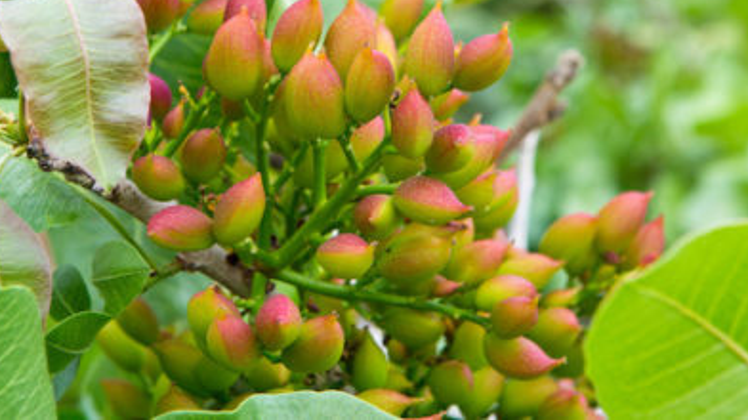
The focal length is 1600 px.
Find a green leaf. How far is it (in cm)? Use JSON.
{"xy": [81, 73], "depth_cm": 32.4}
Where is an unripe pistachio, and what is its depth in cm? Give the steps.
Position in the image: (432, 54)
Edge pixels: (428, 94), (437, 4)
Size in the image = sqrt((437 - 428)^2 + (94 - 4)^2) = 90 px
Physical size: about 2.0 cm
Depth = focal length * physical size / size in the image = 1600 * 2.0 / 90 = 35.6 cm
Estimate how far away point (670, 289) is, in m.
0.328
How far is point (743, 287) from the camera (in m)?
0.333
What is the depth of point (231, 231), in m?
0.354
